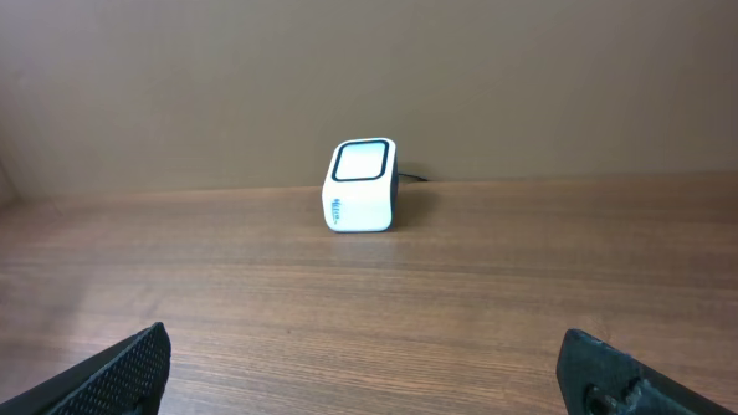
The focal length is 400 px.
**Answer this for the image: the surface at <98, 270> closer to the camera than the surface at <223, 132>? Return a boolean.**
True

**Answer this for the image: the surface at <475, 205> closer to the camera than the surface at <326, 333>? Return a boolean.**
False

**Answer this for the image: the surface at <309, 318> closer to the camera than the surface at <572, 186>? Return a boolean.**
True

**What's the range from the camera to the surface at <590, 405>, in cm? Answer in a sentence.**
I'd say 8.4 cm.

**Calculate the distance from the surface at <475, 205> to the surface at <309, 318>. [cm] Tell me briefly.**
Close to 27.5 cm.

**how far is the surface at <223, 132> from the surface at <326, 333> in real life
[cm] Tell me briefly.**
About 45.4 cm apart.

